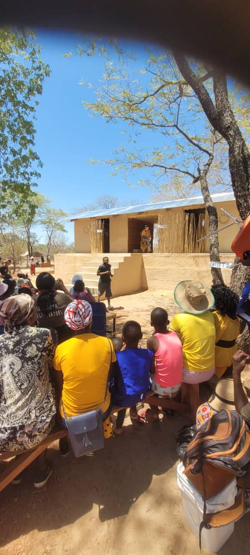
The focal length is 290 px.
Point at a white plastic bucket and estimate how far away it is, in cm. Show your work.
Pixel: (213, 506)
Edges: (180, 462), (224, 543)
Size in pixels = √((224 - 180)² + (543 - 462)²) = 92 px
Real size ≈ 47.7 cm
Depth = focal length · real size / size in pixels = 290 · 47.7 / 92 = 150.4 cm
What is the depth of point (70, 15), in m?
1.259
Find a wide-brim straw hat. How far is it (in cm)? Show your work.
Pixel: (194, 297)
Edges: (174, 289), (213, 304)
Size in pixels = √((213 - 174)² + (304 - 289)²) = 42 px
Real size ≈ 30.8 cm
Depth = focal length · real size / size in pixels = 290 · 30.8 / 42 = 212.7 cm
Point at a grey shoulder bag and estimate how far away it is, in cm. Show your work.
Pixel: (87, 427)
Edges: (77, 457), (108, 339)
Size in pixels = √((108 - 77)² + (457 - 339)²) = 122 px
Real size ≈ 70.8 cm
Depth = focal length · real size / size in pixels = 290 · 70.8 / 122 = 168.3 cm
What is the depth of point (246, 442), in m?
1.458
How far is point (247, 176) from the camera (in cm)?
258.7
